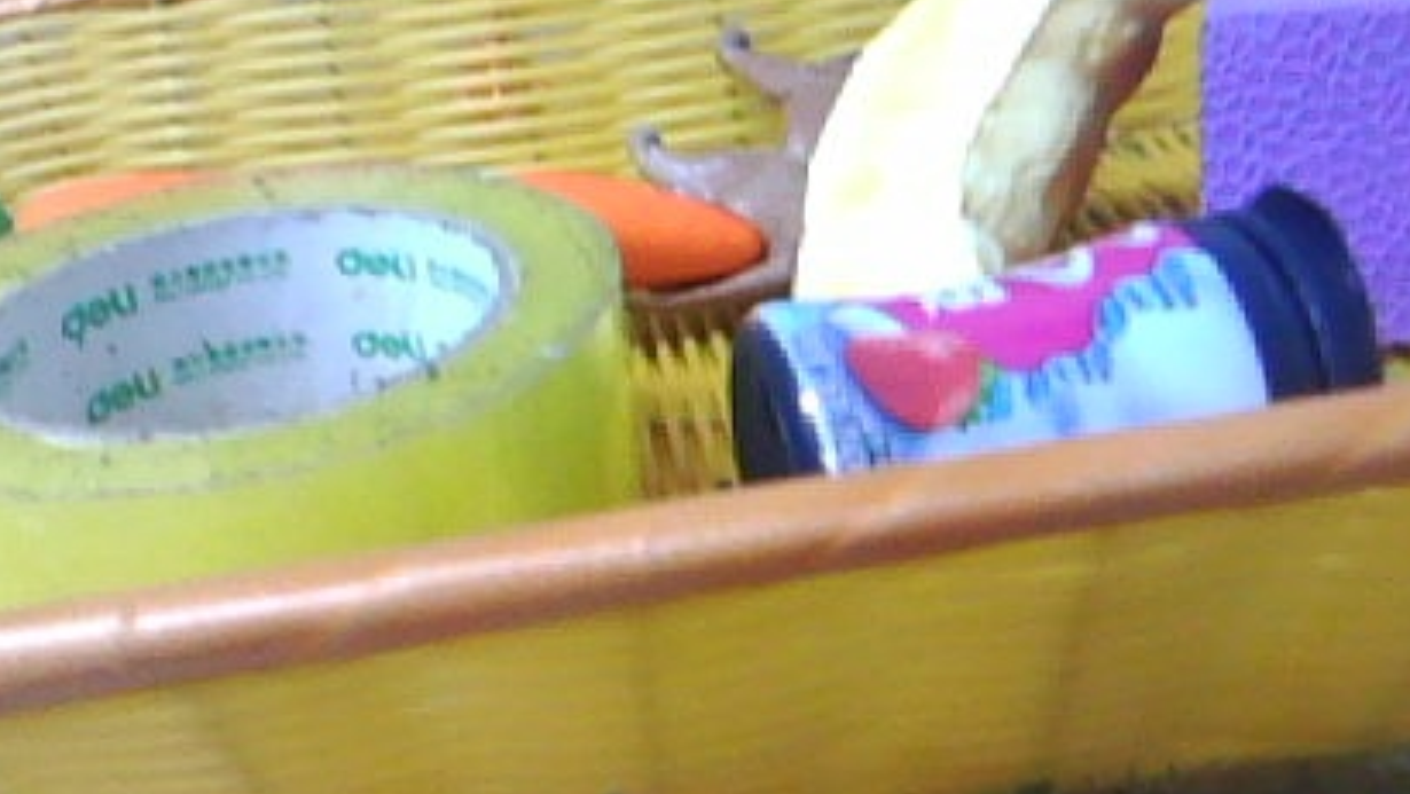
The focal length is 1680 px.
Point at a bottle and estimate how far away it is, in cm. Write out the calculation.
Position in the image: (1174, 317)
Opposite edges: (733, 403), (1360, 277)
Size in pixels = √((1360 − 733)² + (403 − 277)²) = 640 px
Physical size ≈ 8.4 cm
Distance = focal length × physical size / size in pixels = 1680 × 8.4 / 640 = 22.1 cm
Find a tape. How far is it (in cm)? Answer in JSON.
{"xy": [263, 369], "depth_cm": 29.0}
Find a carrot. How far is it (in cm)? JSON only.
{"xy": [675, 238], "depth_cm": 32.6}
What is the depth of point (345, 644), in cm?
15.2
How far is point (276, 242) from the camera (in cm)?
27.9
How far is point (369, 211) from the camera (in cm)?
27.5
